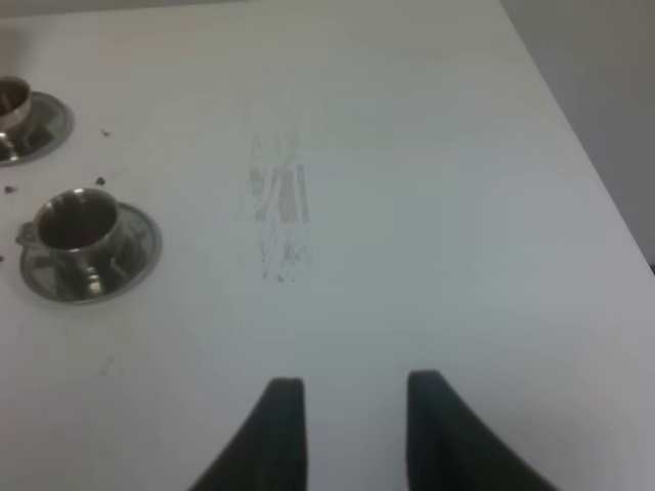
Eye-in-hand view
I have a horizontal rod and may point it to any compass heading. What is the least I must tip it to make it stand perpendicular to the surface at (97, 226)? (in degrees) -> 47
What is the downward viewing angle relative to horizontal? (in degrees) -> 50
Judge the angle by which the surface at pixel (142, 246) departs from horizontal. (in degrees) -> 24
